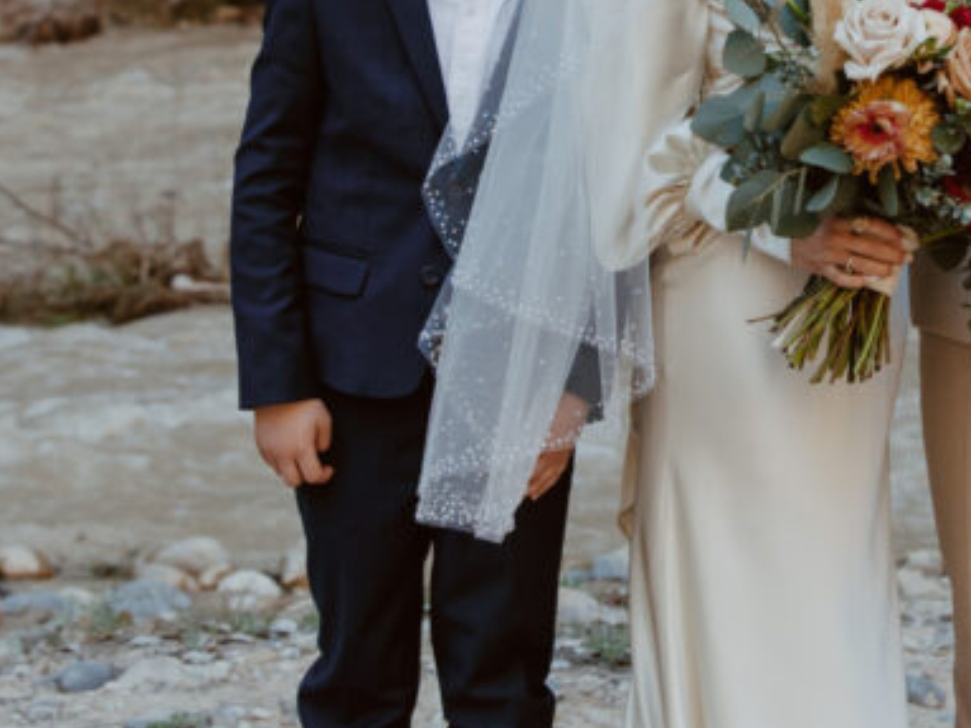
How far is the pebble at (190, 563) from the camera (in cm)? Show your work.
Opposite edges: (148, 565), (231, 565)
Real size ≈ 24.2 cm
Size in pixels = 231 - 148 = 83 px
Focal length ≈ 2260 px
Distance from the camera = focal length × real size / size in pixels = 2260 × 24.2 / 83 = 658.9 cm
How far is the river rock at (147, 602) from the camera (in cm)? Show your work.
Opposite edges: (112, 605), (191, 597)
Real size ≈ 21.4 cm
Size in pixels = √((191 - 112)² + (605 - 597)²) = 79 px
Distance from the camera = focal length × real size / size in pixels = 2260 × 21.4 / 79 = 612.2 cm
